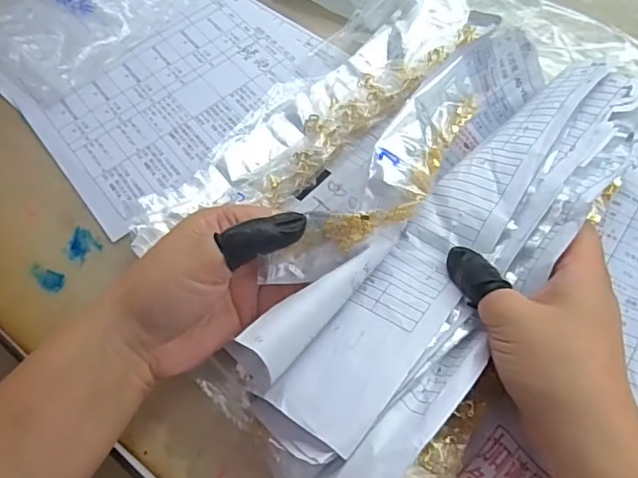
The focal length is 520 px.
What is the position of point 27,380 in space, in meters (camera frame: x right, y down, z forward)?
(-0.135, 0.065, 0.243)

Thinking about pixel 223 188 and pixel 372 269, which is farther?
pixel 223 188

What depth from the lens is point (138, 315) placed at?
24.4 cm

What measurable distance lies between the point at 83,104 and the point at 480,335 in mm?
334

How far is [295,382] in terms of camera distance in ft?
0.847

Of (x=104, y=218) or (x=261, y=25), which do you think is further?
(x=261, y=25)

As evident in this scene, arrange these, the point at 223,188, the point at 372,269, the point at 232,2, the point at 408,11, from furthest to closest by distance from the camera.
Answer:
the point at 232,2 > the point at 408,11 > the point at 223,188 > the point at 372,269

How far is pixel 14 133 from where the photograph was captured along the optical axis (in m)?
0.390

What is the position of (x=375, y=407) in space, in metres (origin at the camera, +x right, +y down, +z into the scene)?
(0.025, 0.076, 0.244)

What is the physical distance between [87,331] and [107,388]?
0.094 feet

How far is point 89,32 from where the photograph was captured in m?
0.437

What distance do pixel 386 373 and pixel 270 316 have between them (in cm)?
6.1

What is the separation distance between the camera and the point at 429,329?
264 millimetres

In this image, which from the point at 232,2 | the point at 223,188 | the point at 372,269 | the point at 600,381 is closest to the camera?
the point at 600,381

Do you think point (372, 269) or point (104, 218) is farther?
point (104, 218)

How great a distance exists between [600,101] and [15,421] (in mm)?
353

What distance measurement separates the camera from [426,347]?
0.847 feet

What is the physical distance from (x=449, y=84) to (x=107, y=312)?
242mm

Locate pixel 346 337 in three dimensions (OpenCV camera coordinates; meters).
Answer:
(0.014, 0.050, 0.269)

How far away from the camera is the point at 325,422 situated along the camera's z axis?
24.3cm

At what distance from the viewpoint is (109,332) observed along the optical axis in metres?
0.245

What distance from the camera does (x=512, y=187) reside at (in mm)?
297

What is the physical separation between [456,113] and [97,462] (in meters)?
0.287
